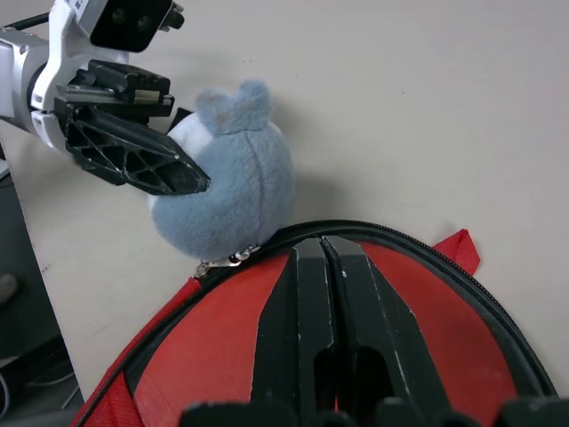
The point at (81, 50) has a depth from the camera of 7.5 in.
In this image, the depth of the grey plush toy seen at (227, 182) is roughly 6.2 in.
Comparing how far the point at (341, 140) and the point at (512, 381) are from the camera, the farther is the point at (341, 140).
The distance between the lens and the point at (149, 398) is 5.8 in.
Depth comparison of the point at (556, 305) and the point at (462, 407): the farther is the point at (556, 305).
